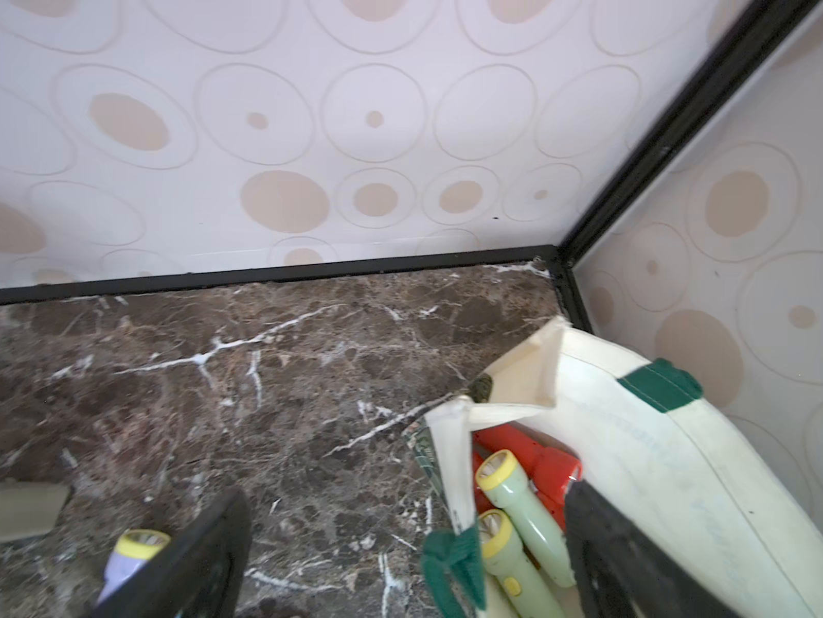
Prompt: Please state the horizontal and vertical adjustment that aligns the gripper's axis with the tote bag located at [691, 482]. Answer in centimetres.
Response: You'd move 21.2 cm to the right and 13.8 cm down.

